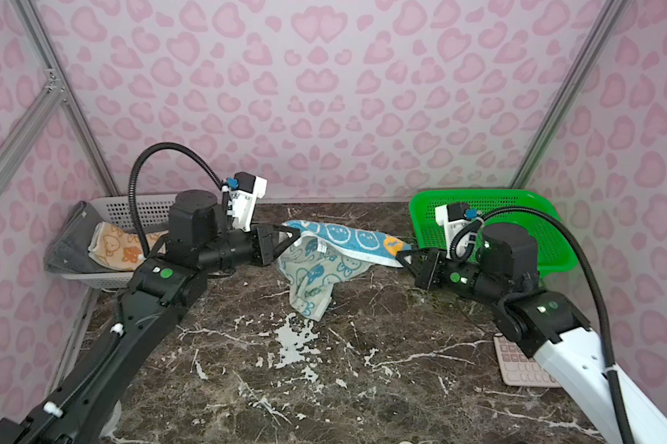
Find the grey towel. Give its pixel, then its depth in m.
(69, 251), 0.948 m
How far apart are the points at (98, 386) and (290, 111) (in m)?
0.802
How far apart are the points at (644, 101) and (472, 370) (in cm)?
64.0
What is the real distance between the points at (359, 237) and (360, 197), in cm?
55.3
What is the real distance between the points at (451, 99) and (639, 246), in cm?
51.1
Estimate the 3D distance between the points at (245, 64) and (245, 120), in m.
0.146
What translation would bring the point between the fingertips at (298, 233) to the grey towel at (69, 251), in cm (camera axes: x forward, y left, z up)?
24.5, 52.6, -4.0
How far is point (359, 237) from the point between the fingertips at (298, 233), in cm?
11.3
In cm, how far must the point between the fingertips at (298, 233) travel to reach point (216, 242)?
15.5
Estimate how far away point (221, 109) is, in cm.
103.0
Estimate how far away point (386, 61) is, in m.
0.948
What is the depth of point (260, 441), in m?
0.812
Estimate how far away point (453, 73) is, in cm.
96.9
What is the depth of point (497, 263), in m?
0.559
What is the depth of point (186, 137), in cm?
109.7
